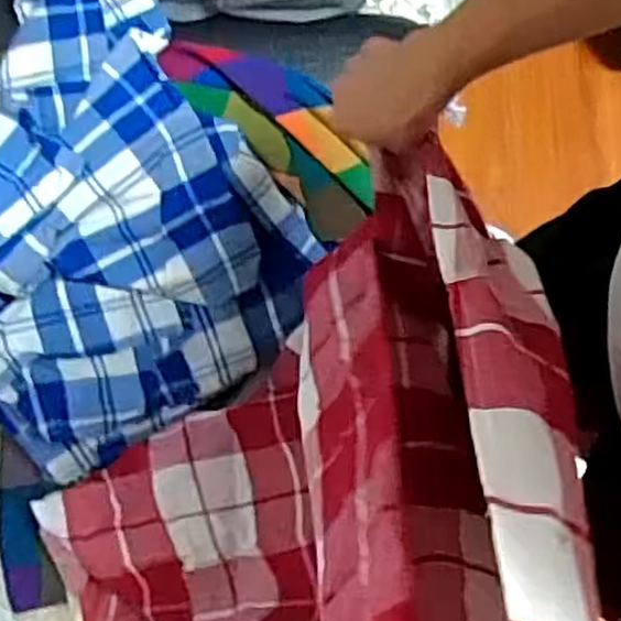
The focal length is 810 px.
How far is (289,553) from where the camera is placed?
2.682ft

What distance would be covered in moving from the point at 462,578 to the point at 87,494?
466mm

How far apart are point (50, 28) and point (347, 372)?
0.541 m

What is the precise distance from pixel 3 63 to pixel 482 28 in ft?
1.982

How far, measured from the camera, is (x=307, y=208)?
0.905m

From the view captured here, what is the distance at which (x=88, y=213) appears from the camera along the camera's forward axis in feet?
2.766

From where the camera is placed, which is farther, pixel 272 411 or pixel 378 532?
pixel 272 411

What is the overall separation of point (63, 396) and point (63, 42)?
37.5 centimetres

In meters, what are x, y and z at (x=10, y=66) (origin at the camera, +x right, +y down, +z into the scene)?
(-0.318, -0.261, 0.861)

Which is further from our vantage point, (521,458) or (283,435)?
(283,435)

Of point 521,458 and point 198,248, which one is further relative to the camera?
point 198,248

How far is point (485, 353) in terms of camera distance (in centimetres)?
42.4

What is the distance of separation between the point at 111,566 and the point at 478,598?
46.6 cm

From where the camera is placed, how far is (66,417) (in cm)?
85.8

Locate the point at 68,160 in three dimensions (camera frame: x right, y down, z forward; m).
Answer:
(-0.247, -0.157, 0.840)

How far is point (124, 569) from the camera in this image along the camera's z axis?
2.824ft

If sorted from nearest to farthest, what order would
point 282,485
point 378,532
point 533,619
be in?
1. point 533,619
2. point 378,532
3. point 282,485

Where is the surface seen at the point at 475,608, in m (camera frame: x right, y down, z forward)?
(0.100, 0.177, 0.502)

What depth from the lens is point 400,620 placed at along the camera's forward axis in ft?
1.329

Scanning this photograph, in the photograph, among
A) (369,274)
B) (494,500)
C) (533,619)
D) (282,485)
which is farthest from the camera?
(282,485)

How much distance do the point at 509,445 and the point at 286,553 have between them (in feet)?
1.582

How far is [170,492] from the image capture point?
85.8cm

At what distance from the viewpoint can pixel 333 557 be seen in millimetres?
498
